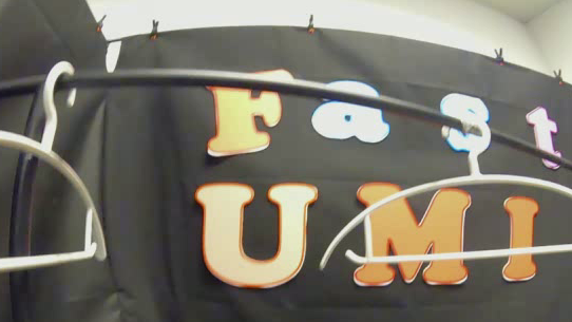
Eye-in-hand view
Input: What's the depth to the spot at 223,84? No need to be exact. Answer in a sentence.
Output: I'd estimate 303 millimeters.
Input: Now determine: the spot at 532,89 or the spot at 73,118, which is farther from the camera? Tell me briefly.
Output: the spot at 532,89
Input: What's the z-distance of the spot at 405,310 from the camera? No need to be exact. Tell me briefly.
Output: 821 millimeters, roughly.
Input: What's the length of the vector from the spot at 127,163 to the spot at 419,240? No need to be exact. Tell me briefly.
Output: ~898 millimeters
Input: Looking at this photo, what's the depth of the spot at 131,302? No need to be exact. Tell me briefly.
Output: About 806 millimeters from the camera.
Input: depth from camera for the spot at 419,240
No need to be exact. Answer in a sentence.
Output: I'd estimate 880 millimeters.
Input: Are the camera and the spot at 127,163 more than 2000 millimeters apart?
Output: Nope.
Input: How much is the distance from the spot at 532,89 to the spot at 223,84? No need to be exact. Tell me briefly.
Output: About 1344 millimeters.
